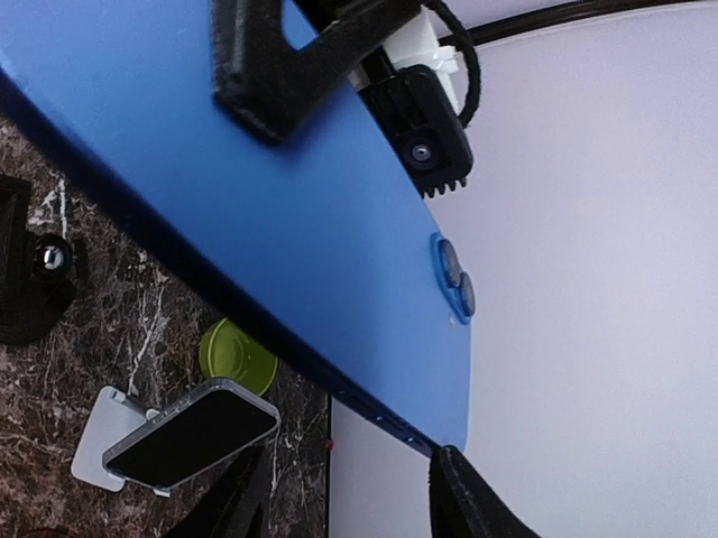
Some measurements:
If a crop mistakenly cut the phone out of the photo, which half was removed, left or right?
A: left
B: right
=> A
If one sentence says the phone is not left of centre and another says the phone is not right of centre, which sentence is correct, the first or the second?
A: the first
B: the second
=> B
